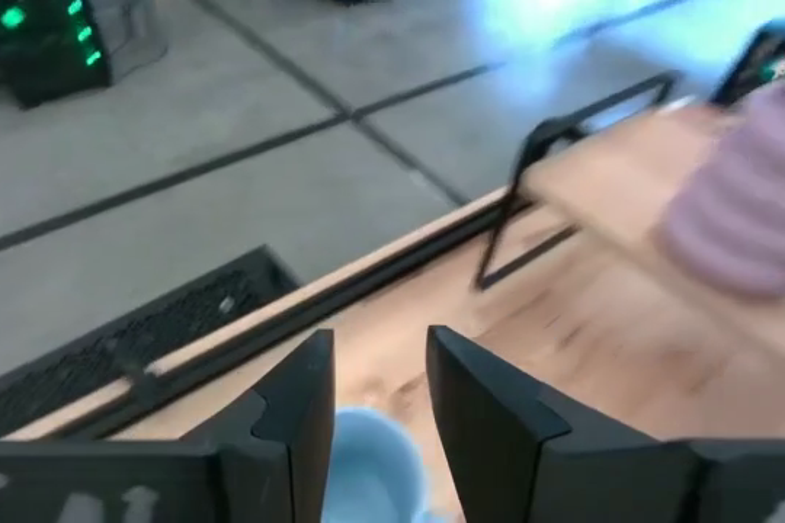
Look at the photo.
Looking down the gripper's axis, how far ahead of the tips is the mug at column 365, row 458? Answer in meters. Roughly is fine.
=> 0.16
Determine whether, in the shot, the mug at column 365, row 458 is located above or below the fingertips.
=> below
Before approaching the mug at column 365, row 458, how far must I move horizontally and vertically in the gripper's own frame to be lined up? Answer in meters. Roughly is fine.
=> right: 0.01, down: 0.18
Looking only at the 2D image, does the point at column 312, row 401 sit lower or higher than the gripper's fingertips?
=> lower
